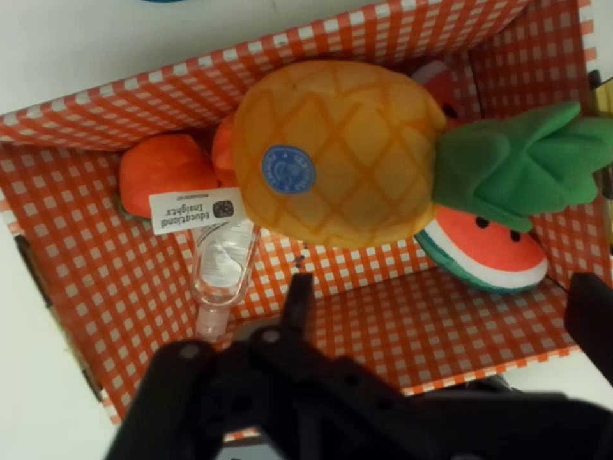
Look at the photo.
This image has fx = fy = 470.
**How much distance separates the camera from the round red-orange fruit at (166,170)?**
25 cm

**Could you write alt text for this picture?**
Plush fruit toys and a clear bottle lie in a checkered bin beneath a dark robot gripper.

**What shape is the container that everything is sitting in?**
It is a rectangular, open-topped box.

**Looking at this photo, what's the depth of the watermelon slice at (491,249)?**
24 cm

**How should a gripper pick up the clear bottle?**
Gently, around its sides

